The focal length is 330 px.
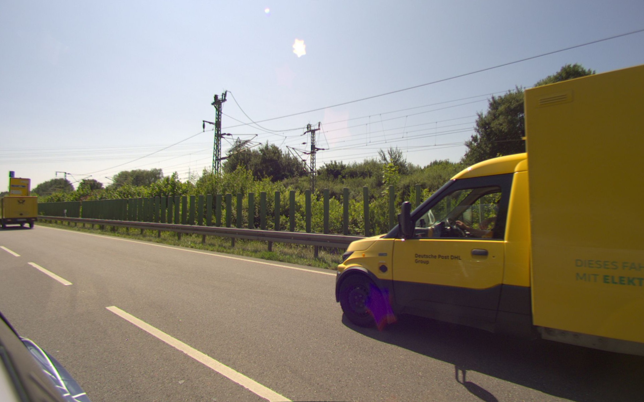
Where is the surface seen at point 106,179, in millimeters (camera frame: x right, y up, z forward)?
(-43912, 4117, 69918)

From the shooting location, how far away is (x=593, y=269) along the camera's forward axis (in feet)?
8.58

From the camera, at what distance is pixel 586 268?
2.67m

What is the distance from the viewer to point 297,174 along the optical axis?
5917cm

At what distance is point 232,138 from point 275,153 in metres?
31.8

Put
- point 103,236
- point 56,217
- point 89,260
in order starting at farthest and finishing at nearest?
point 56,217 > point 103,236 > point 89,260

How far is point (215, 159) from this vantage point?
29.3 metres

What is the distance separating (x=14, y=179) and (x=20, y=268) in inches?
2238

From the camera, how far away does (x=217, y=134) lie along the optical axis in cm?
2967

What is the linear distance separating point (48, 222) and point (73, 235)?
1534cm

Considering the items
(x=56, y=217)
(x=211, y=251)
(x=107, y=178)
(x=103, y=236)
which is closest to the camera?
(x=211, y=251)

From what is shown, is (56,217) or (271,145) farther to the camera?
(271,145)

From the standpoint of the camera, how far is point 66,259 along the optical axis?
31.8ft

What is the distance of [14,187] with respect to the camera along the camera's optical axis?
5021cm

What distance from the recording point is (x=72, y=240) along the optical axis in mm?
15887

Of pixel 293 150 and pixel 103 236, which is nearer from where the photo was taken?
pixel 103 236

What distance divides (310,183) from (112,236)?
32030mm

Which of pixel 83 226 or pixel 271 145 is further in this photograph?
pixel 271 145

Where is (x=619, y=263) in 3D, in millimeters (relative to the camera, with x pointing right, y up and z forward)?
(2277, -469, 2520)

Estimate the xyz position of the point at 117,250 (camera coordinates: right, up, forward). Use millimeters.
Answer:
(-7024, -1736, 11813)

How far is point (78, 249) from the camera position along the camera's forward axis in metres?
11.9

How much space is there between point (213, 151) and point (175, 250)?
19513 millimetres

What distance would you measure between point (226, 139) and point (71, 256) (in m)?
21.9
